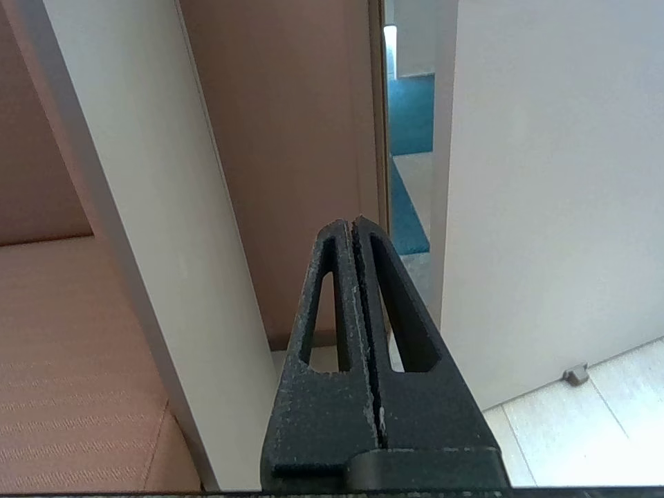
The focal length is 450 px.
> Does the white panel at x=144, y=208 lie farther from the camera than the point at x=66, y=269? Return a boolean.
False
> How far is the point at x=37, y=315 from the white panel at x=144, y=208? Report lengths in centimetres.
~30.8 centimetres.
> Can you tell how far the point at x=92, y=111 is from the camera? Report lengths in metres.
~0.359 metres.
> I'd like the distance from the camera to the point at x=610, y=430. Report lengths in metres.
~0.857 metres.
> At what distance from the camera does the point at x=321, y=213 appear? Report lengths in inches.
~37.2 inches.
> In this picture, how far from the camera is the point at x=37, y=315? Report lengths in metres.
~0.600 metres.
